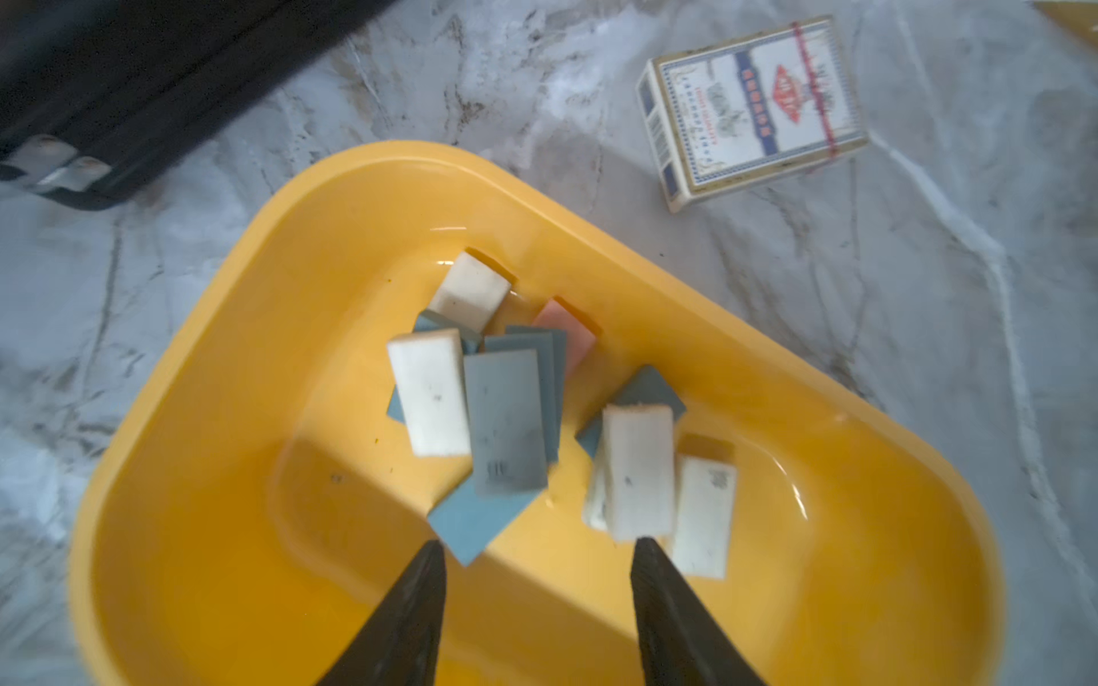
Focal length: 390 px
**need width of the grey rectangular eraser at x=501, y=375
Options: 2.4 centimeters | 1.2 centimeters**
2.4 centimeters

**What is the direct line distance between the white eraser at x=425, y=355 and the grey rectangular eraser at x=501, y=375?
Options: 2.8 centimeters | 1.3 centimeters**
2.8 centimeters

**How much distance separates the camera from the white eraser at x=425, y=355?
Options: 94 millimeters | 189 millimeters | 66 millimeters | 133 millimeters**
133 millimeters

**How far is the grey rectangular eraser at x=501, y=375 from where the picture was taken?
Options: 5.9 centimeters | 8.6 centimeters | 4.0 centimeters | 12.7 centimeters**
12.7 centimeters

